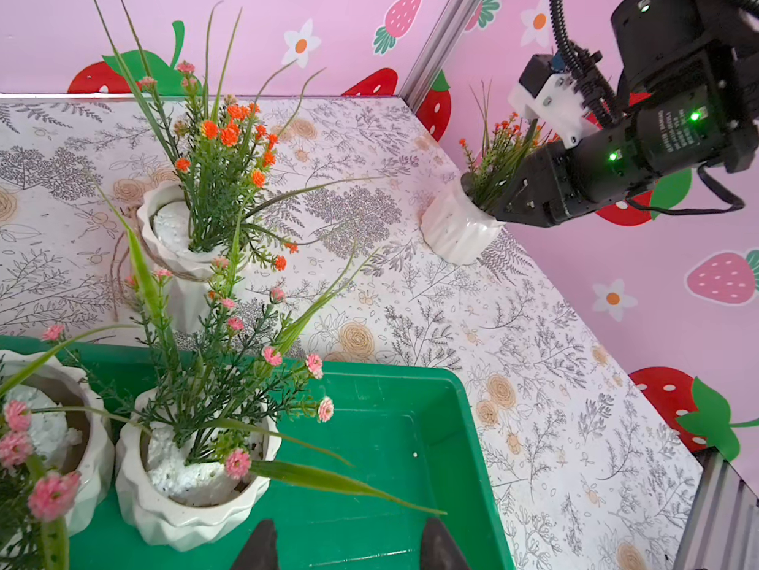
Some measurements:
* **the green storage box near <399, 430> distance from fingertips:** 281 mm
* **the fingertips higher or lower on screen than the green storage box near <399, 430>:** lower
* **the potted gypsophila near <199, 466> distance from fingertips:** 168 mm
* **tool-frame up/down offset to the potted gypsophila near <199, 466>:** 96 mm down
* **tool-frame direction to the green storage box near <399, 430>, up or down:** down
